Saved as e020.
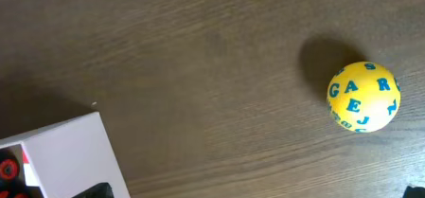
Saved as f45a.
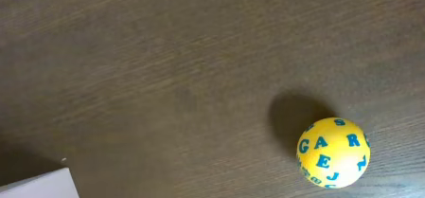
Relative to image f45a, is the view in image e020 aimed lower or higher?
lower
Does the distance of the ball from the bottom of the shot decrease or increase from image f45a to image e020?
increase
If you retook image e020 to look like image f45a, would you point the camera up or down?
up
